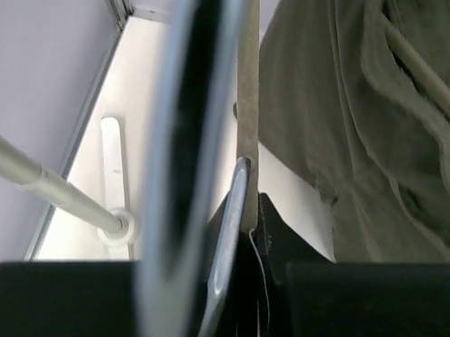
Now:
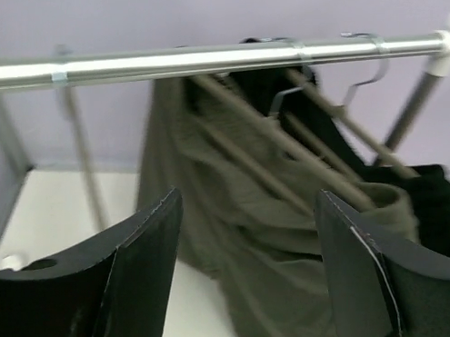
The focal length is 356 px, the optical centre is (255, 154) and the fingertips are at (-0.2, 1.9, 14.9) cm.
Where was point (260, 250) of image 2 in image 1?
[424, 224]
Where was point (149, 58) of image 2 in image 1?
out of view
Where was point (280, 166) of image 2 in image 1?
out of view
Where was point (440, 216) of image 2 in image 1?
out of view
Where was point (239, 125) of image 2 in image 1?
[446, 33]
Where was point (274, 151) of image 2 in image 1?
out of view
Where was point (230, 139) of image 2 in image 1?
[427, 58]
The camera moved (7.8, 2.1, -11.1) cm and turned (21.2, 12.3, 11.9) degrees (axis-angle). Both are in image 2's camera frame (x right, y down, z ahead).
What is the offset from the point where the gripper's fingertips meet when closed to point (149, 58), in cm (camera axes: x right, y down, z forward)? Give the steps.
In image 1: out of view, so can't triangulate
Depth ~ 23.5 cm
Right of the camera = (x - centre x) * depth / focal length = (149 - 255) * 23.5 / 356 = -7.0 cm
Down from the camera = (y - centre y) * depth / focal length = (58 - 154) * 23.5 / 356 = -6.3 cm
From the fingertips = (right, down, depth) - fingertips = (-7.0, -6.3, 23.5) - (-0.2, 1.9, 14.9) = (-6.8, -8.2, 8.6) cm
Is that point where the fingertips would close? no
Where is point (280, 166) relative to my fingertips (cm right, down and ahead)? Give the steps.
In image 1: out of view, so can't triangulate
Depth ~ 35.7 cm
Right of the camera = (x - centre x) * depth / focal length = (280 - 255) * 35.7 / 356 = 2.5 cm
Down from the camera = (y - centre y) * depth / focal length = (166 - 154) * 35.7 / 356 = 1.2 cm
From the fingertips = (right, down, depth) - fingertips = (2.5, 1.2, 35.7) - (-0.2, 1.9, 14.9) = (2.7, -0.7, 20.8) cm
Is that point where the fingertips would close? no
